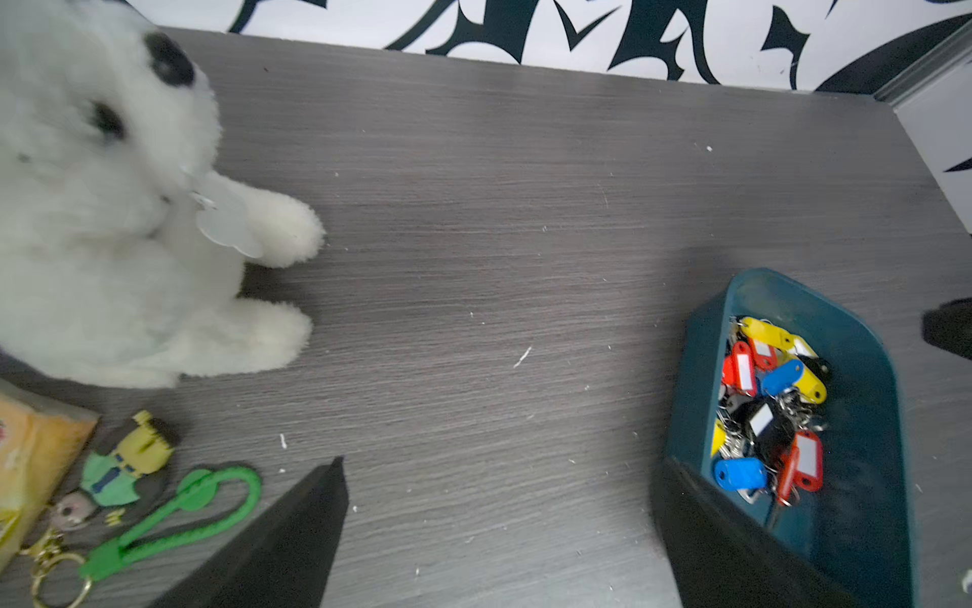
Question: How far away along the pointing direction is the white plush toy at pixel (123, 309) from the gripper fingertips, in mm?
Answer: 52 millimetres.

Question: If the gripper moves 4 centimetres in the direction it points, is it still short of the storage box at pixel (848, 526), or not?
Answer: Yes.

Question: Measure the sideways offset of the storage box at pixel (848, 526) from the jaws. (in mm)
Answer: 281 millimetres right.

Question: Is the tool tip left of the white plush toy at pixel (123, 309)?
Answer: No.

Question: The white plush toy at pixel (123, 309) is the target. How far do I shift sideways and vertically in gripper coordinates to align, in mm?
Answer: 143 millimetres left, 24 millimetres up.

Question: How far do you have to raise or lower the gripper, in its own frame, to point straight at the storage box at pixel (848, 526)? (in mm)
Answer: 187 millimetres down.

